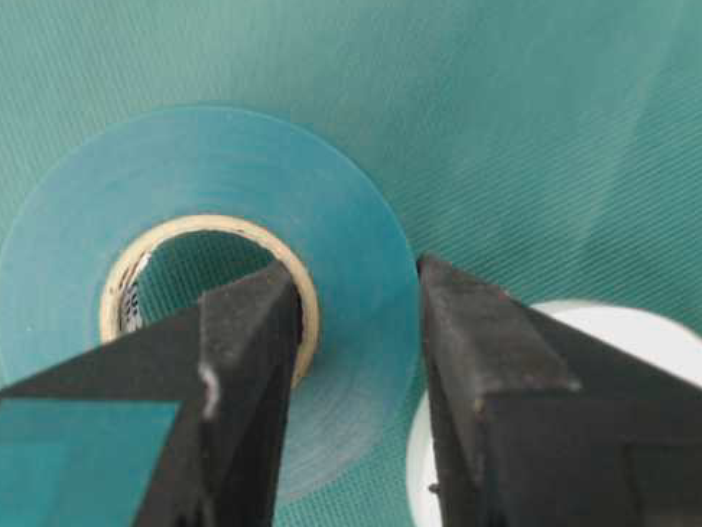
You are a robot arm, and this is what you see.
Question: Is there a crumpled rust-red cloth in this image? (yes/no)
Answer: No.

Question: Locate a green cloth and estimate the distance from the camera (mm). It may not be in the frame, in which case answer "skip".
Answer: column 499, row 52, 209 mm

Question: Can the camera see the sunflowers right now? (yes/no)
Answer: No.

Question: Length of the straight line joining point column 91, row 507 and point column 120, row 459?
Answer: ~4 mm.

